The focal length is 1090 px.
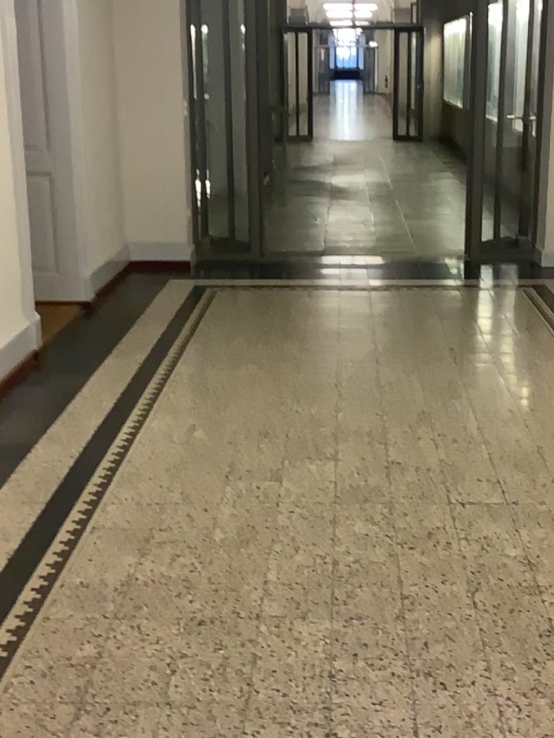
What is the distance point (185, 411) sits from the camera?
188 inches

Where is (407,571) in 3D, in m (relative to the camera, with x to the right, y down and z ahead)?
(0.40, 0.61, 3.33)

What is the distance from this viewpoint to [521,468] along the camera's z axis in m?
4.07

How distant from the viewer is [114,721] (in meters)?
2.62

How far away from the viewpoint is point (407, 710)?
2.63 metres

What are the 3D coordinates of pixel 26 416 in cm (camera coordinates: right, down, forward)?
(-105, 20, 470)

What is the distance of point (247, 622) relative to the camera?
3.05 m

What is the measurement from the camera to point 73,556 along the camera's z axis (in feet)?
11.4

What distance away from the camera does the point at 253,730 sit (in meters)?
2.57

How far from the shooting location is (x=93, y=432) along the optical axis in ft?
14.8

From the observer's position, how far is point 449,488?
12.8 ft
